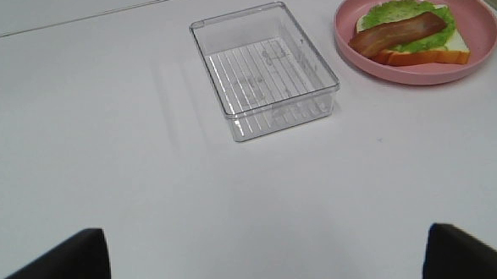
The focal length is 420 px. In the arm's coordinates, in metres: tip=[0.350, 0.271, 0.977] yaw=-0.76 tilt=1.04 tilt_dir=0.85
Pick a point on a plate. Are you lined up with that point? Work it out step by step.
Plate: at (420, 75)
Where the gripper would land if it went straight down: below the picture
Error right in the picture: about 0.174 m
Error up in the picture: about 0.325 m
Picture right, in the arm's axes = (cos(yaw), sin(yaw)) = (cos(-0.76), sin(-0.76)) = (0.725, -0.689)
Picture up, in the arm's axes = (-sin(yaw), cos(yaw)) = (0.689, 0.725)
Move = error right * picture right + error up * picture up = 0.174 * (0.725, -0.689) + 0.325 * (0.689, 0.725) = (0.350, 0.116) m
Target = tip + move = (0.350, 0.271) + (0.350, 0.116) = (0.700, 0.387) m
Length of the move = sqrt(0.350^2 + 0.116^2) = 0.369 m
Lined up (within 0.02 m)? 0.369 >= 0.02, so no
